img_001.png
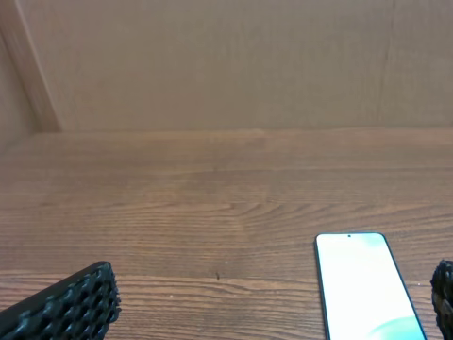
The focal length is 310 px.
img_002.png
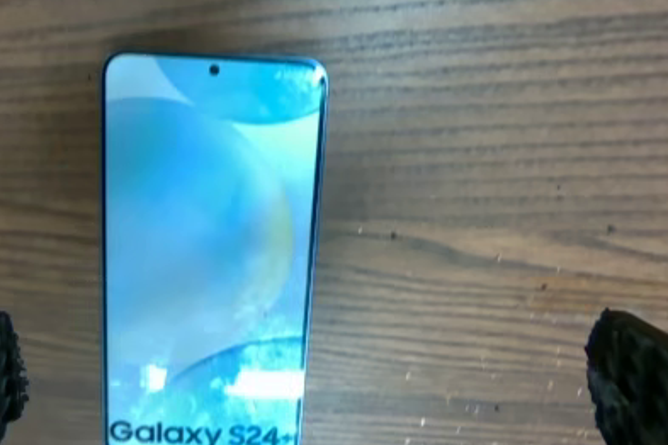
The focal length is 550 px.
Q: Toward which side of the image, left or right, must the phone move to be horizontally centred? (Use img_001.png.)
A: left
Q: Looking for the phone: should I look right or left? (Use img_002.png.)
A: left
